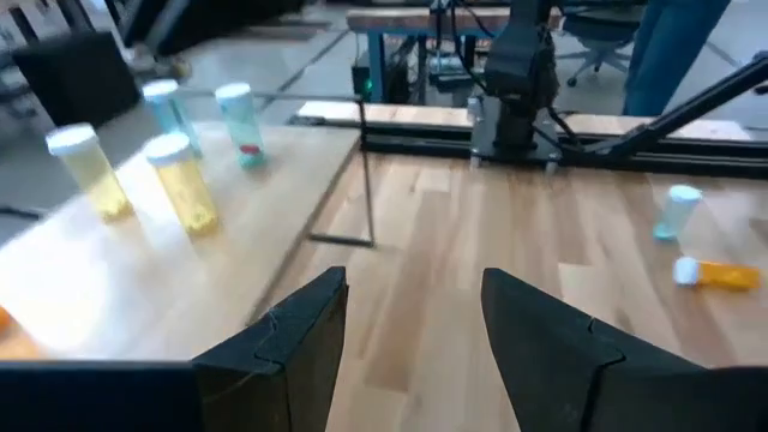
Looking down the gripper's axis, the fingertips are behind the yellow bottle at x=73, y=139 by 149 mm.
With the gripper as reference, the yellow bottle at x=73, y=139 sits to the left.
